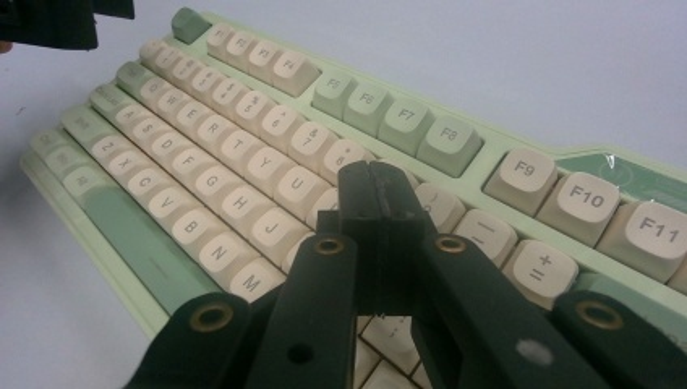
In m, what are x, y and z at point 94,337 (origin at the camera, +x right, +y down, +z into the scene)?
(-0.105, 0.060, 0.148)

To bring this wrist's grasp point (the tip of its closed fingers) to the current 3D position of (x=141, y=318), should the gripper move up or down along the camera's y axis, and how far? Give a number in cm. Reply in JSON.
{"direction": "down", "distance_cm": 3.6}

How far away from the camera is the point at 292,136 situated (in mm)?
147

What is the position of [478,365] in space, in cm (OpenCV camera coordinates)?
(1.9, 2.4, 4.9)

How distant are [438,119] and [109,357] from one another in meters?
0.16

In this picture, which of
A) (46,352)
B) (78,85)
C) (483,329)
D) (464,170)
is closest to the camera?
(483,329)

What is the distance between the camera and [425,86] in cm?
19.4

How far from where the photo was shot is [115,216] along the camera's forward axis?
0.15 metres

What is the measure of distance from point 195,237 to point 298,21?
18.7 cm

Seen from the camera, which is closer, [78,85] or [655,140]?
[655,140]

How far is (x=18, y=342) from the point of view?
0.503 feet

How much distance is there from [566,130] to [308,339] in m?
0.16

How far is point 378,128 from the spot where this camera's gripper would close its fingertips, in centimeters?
4.6

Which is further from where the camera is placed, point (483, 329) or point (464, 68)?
point (464, 68)

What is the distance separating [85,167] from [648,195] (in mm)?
225

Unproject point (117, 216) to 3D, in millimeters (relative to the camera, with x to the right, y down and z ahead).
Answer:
(-95, 9, 148)

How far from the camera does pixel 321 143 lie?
0.14 m

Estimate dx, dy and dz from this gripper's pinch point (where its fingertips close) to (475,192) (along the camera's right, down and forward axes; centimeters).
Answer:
(3.7, -0.9, 0.9)

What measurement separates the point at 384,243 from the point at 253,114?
102 mm

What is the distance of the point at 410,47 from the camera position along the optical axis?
21.3 cm

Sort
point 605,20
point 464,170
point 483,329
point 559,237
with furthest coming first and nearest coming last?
point 605,20 → point 464,170 → point 559,237 → point 483,329

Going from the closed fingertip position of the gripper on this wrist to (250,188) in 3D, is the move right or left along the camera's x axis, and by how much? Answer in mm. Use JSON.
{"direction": "left", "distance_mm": 46}

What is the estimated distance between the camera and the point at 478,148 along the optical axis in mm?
129

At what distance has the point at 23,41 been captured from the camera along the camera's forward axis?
122 millimetres

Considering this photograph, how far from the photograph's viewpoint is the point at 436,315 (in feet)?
0.23

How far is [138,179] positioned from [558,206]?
16.2 cm
